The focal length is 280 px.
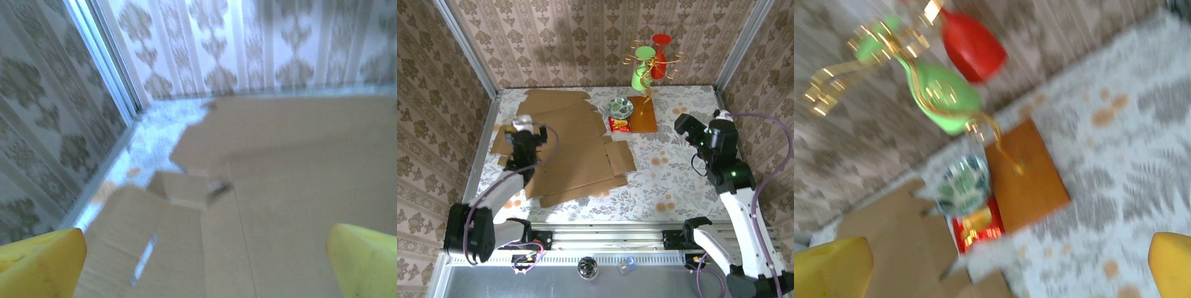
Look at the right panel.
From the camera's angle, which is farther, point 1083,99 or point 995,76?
point 995,76

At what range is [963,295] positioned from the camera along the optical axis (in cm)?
45.8

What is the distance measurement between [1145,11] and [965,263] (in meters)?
0.611

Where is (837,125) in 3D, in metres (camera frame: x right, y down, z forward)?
(-0.346, -0.054, 0.642)

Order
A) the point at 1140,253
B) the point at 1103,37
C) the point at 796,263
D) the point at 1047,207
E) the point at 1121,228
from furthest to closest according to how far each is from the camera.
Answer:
1. the point at 1103,37
2. the point at 1047,207
3. the point at 1121,228
4. the point at 1140,253
5. the point at 796,263

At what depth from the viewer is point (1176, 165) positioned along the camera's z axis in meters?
0.377

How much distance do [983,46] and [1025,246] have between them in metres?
0.320

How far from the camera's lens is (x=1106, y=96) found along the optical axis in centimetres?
51.0

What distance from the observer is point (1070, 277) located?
1.268 ft

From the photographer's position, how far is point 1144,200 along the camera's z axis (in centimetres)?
37.9

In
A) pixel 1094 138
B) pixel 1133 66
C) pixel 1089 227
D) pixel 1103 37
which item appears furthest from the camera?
pixel 1103 37

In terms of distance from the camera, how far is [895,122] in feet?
2.169

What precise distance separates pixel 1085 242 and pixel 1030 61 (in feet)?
1.263

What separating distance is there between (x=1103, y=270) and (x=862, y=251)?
1.167ft

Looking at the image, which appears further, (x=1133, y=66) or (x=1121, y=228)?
(x=1133, y=66)

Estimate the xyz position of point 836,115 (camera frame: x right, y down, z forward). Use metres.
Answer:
(-0.339, -0.075, 0.624)

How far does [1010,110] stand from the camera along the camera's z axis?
25.64 inches

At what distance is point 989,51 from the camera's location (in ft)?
1.411

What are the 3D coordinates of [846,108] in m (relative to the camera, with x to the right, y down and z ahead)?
(-0.314, -0.088, 0.617)

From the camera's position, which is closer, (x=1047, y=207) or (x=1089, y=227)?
(x=1089, y=227)

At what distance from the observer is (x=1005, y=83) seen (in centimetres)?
63.1

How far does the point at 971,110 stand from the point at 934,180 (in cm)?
30.5

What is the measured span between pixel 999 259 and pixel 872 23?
465 mm
